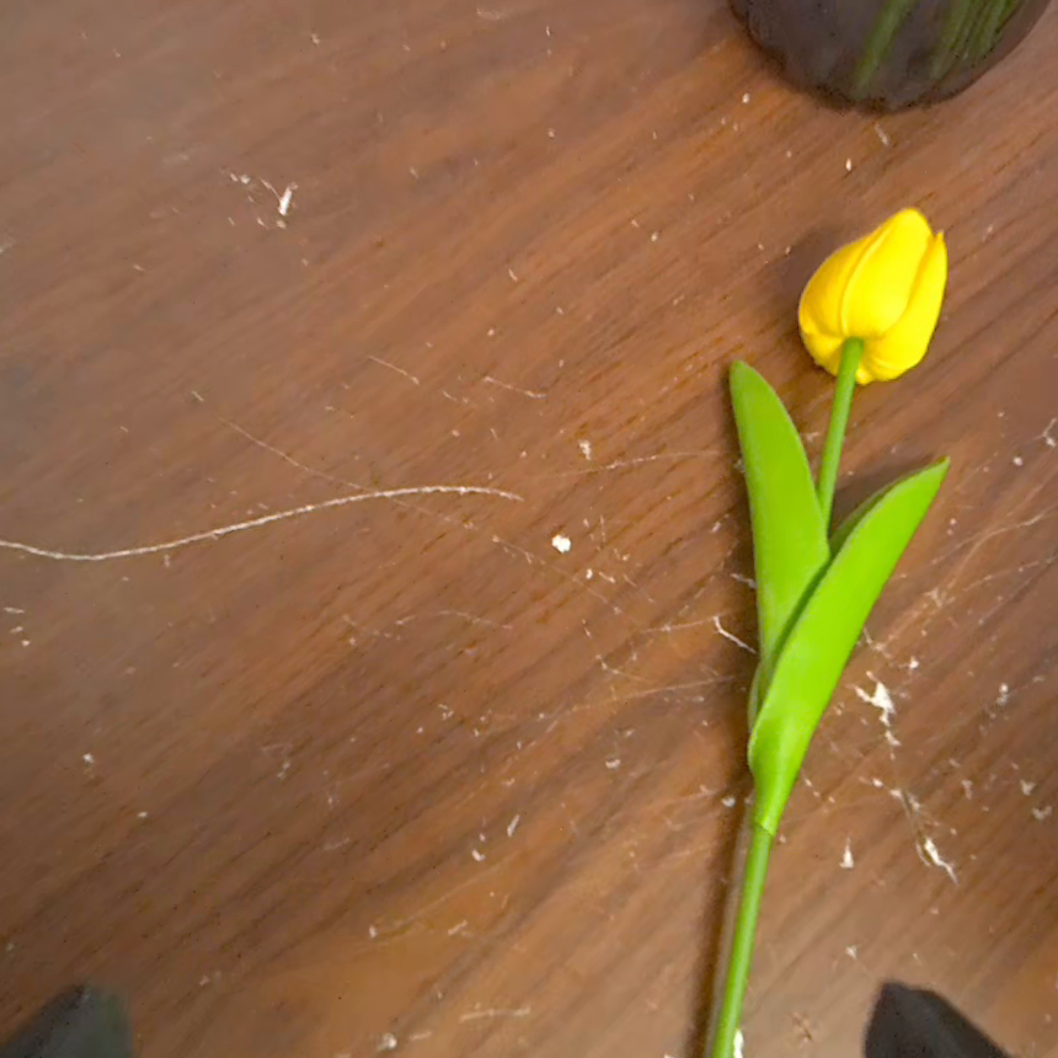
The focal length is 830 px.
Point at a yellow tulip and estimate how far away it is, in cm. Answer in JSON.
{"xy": [876, 294], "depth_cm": 22.5}
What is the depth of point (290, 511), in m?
0.227
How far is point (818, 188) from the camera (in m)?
0.272
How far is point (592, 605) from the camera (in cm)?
22.3
